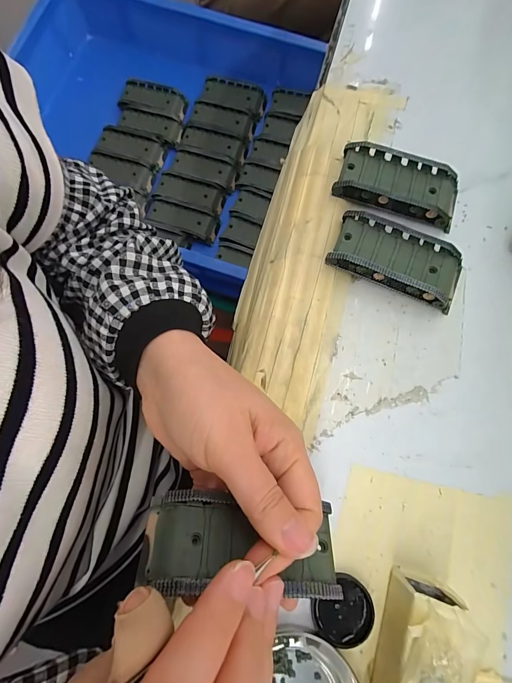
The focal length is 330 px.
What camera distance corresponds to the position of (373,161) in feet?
0.857

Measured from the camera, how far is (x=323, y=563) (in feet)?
0.548

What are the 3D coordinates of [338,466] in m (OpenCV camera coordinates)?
(0.056, 0.084, 0.221)

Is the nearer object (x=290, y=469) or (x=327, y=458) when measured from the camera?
(x=290, y=469)

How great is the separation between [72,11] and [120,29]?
0.072 m

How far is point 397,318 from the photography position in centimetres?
24.6

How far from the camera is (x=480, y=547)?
8.16 inches

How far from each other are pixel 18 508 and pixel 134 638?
0.097m

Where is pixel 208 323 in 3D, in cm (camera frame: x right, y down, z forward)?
(-3.3, -1.3, 23.1)

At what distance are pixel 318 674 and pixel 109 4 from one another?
775mm

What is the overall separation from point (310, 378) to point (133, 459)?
0.185 m

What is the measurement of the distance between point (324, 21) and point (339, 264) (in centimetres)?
65.3

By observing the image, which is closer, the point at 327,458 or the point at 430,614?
the point at 430,614

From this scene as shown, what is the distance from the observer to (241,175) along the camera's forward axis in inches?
18.88

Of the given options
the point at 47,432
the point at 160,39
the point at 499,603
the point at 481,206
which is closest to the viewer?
the point at 47,432

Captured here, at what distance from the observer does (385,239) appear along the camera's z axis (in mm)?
244

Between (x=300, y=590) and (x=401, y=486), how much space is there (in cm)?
10.0

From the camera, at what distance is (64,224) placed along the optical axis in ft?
0.803

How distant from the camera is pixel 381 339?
242 mm

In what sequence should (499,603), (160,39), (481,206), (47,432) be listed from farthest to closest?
(160,39) → (481,206) → (499,603) → (47,432)

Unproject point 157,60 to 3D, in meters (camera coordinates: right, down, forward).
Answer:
(-0.157, -0.448, 0.526)

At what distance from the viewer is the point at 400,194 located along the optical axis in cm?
24.6

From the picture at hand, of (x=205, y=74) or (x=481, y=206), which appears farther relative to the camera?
(x=205, y=74)
